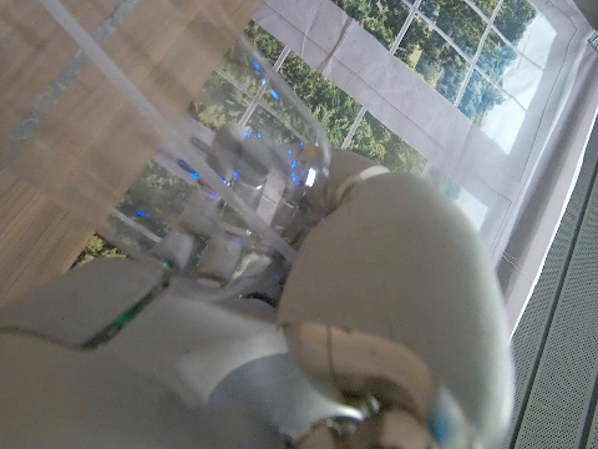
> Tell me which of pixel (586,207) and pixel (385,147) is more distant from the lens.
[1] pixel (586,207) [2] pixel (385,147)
[1]
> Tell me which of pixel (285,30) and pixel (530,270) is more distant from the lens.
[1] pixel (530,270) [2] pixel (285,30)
[1]
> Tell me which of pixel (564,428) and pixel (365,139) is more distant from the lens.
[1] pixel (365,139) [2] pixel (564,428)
[2]
